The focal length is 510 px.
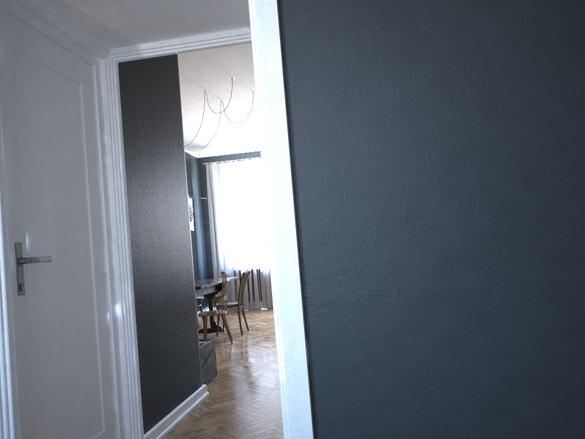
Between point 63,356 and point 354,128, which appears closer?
point 354,128

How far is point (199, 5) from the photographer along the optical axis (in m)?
2.37

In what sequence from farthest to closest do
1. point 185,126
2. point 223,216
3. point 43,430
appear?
point 223,216
point 185,126
point 43,430

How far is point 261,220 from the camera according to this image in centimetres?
929

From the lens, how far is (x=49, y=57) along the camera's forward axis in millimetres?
2351

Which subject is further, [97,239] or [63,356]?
[97,239]

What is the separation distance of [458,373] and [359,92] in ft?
3.07

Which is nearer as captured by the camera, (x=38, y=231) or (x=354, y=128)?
(x=354, y=128)

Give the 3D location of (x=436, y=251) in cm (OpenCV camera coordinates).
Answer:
(45, 7, 158)

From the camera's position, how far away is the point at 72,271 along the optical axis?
7.83 ft

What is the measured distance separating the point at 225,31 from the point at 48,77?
2.99 ft

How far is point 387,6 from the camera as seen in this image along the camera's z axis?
1.63 m

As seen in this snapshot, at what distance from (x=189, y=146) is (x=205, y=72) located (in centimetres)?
360

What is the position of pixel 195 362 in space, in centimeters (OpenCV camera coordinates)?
(-72, 100, 377)

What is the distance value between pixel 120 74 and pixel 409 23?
196 centimetres

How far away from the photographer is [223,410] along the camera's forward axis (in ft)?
11.3

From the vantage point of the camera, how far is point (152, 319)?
3122 millimetres

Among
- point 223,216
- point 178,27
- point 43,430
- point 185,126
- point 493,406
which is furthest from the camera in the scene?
point 223,216

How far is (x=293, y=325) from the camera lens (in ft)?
5.30

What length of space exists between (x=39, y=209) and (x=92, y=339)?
2.34 feet

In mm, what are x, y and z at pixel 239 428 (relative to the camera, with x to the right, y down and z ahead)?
(-323, 1217, 3062)

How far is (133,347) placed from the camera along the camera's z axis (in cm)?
273

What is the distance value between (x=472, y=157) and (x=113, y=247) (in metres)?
1.93
